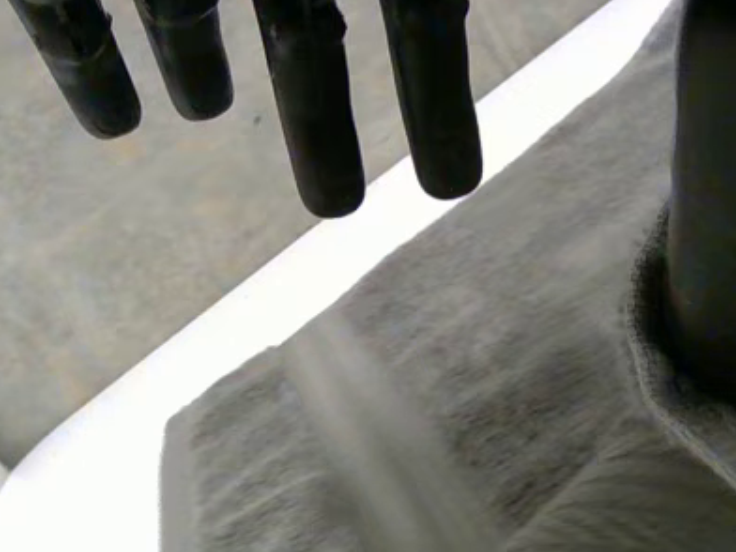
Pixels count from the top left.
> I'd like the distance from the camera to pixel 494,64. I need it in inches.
25.8 inches
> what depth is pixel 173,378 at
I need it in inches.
21.5 inches
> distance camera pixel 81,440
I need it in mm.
574 millimetres
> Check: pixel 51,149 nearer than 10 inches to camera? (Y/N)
N
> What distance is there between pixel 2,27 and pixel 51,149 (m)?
0.093 metres
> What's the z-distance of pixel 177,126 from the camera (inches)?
24.4 inches
